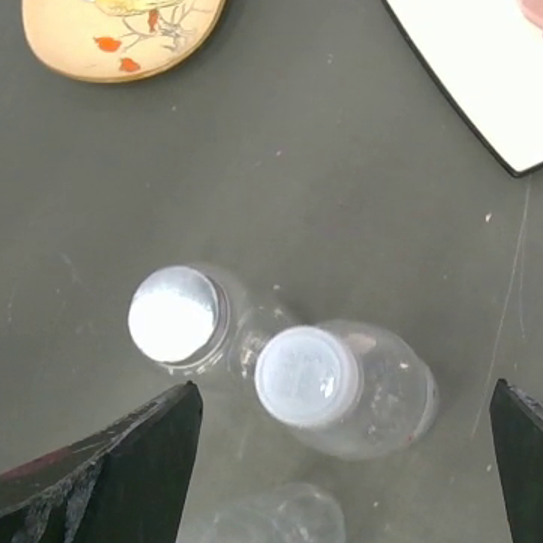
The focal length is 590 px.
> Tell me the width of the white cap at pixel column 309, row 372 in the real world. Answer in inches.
~1.3in.
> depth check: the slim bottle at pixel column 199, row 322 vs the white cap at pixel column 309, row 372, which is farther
The slim bottle.
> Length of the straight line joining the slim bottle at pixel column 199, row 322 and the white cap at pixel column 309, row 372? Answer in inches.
~5.3in.
